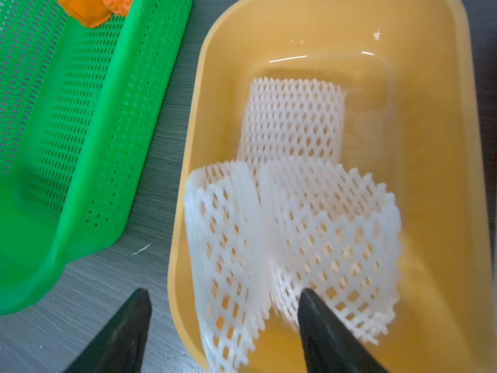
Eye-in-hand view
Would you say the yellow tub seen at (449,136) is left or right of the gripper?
Right
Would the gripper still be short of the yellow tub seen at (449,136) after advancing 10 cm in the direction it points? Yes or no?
No
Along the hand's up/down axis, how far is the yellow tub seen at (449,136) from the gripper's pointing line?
4.3 cm up
